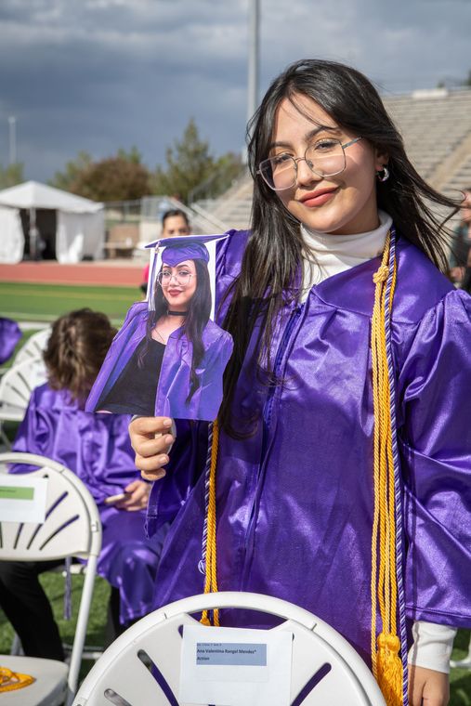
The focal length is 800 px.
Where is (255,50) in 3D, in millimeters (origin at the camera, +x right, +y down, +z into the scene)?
(589, -8712, 22938)

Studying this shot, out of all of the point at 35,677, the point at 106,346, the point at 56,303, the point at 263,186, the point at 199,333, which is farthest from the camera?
the point at 56,303

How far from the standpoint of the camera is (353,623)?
56.0 inches

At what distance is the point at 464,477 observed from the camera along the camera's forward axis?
136cm

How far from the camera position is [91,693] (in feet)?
4.50

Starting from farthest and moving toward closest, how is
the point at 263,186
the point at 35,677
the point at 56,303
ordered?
the point at 56,303, the point at 35,677, the point at 263,186

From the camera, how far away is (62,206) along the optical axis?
103 ft

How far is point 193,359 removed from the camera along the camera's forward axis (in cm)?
130

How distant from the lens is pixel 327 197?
1.43 metres

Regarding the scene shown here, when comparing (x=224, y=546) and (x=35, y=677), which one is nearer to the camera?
(x=224, y=546)

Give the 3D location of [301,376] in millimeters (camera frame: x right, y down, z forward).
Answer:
(117, 42, 1408)

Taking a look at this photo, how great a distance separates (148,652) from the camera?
1.40 meters

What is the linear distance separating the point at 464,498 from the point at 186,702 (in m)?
0.59

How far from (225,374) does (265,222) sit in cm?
35

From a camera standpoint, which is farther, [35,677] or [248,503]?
[35,677]

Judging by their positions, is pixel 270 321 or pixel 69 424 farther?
pixel 69 424

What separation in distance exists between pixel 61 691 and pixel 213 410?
1343mm

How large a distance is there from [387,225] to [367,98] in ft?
0.78

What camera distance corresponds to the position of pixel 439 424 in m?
1.36

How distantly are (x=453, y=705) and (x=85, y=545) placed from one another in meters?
1.52

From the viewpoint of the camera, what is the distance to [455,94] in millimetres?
35281

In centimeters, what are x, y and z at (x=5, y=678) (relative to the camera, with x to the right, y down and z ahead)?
(-63, 89, 218)

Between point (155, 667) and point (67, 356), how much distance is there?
6.59ft
